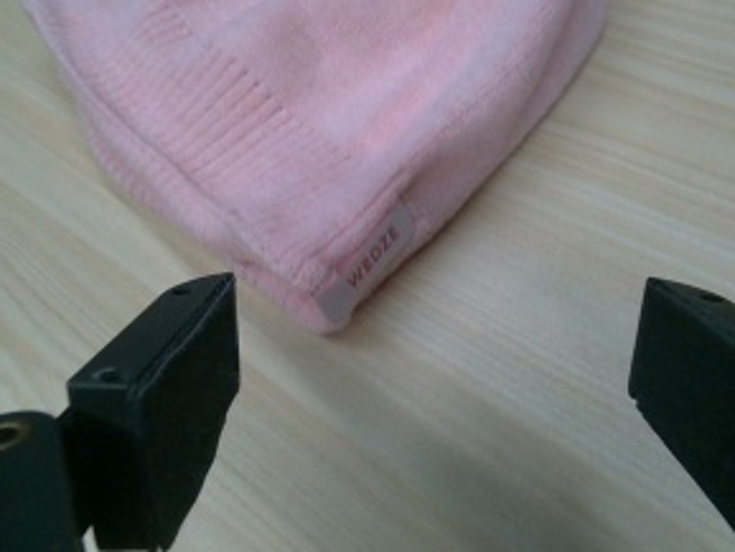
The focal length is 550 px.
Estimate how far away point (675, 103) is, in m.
0.177
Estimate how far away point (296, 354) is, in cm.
15.5
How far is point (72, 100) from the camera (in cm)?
22.0
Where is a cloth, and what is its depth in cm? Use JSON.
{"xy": [311, 92], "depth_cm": 18.7}
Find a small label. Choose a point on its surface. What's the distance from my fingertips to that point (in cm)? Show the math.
Where the fingertips would meet: pixel (423, 306), depth ≈ 11.2 cm
Small label: pixel (339, 296), depth ≈ 14.8 cm
Ahead = object depth - fingertip depth = 14.8 - 11.2 = 3.6 cm
Right of the fingertips ≈ -2.0 cm
Down from the fingertips ≈ 0.0 cm
Straight-line distance = √(ahead² + right² + down²) = √(3.6² + (-2.0)² + 0.0²) = 4.1 cm
